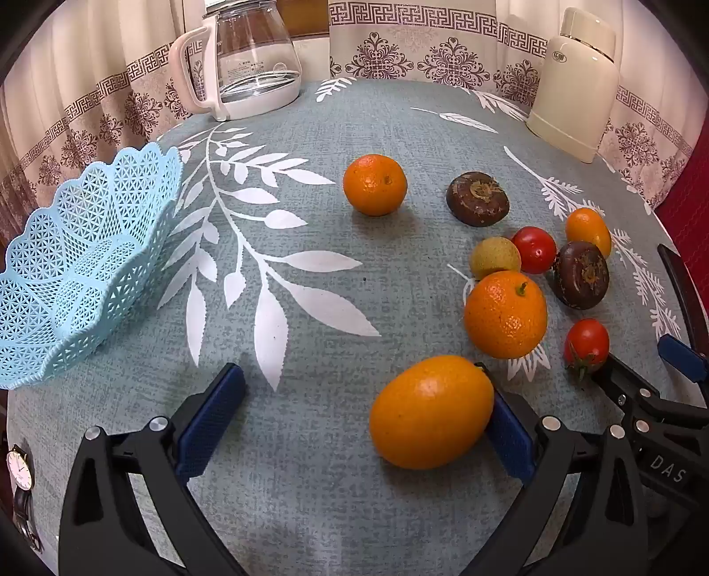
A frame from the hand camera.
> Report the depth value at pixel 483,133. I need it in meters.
around 0.251m
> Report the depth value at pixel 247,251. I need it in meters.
around 0.154m
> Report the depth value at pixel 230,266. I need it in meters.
around 0.148m
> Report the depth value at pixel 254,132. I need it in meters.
around 0.259m
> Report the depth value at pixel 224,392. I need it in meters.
around 0.091m
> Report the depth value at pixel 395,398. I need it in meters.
around 0.080m
